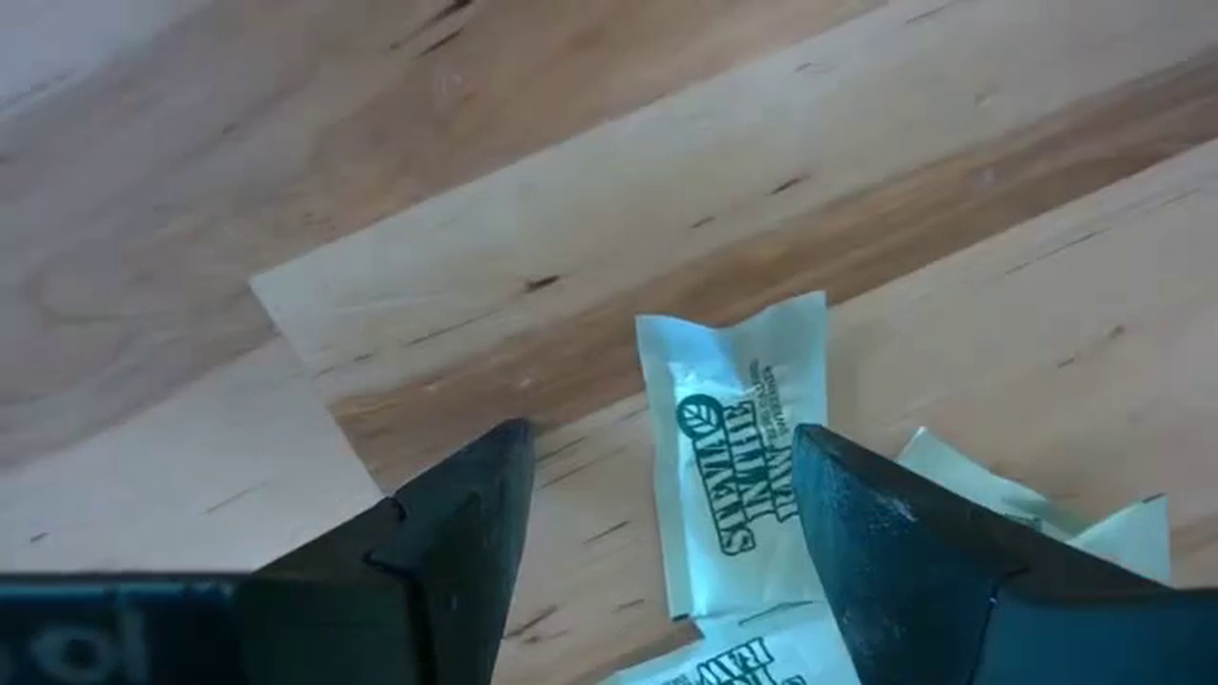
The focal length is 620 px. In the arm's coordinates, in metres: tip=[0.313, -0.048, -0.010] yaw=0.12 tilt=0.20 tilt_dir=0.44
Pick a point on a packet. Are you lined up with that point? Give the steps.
Packet: pixel (733, 377)
Going straight down, the gripper lands at: (670, 456)
Gap right in the image ≈ 0.011 m
Gap up in the image ≈ 0.015 m
Image right, in the arm's axes = (cos(yaw), sin(yaw)) = (cos(0.12), sin(0.12)) = (0.993, 0.120)
Image up, in the arm's axes = (-sin(yaw), cos(yaw)) = (-0.120, 0.993)
Move = gap right · image right + gap up · image up = 0.011 · (0.993, 0.120) + 0.015 · (-0.120, 0.993) = (0.009, 0.016) m
Goal = tip + move = (0.313, -0.048) + (0.009, 0.016) = (0.322, -0.032) m
Distance to move = √(0.009² + 0.016²) = 0.018 m
Lined up (within 0.02 m)? 0.018 < 0.02, so yes
